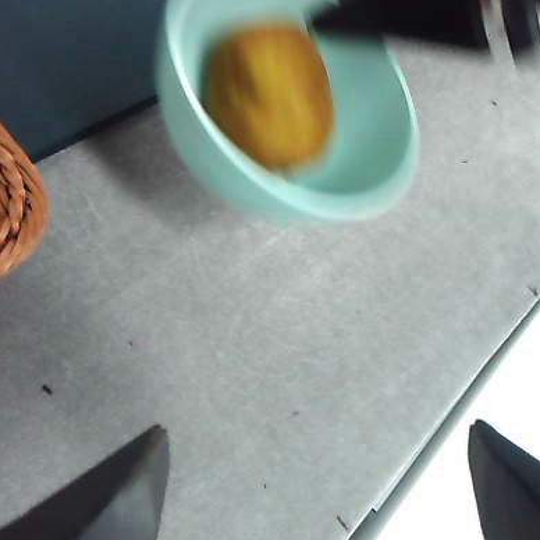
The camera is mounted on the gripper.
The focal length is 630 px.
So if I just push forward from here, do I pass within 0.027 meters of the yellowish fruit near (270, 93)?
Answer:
no
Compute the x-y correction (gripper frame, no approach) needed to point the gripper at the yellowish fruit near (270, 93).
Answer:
You'd move 0.03 meters left and 0.05 meters up.
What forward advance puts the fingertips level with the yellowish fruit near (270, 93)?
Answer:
Roughly 0.21 meters ahead of the tips.
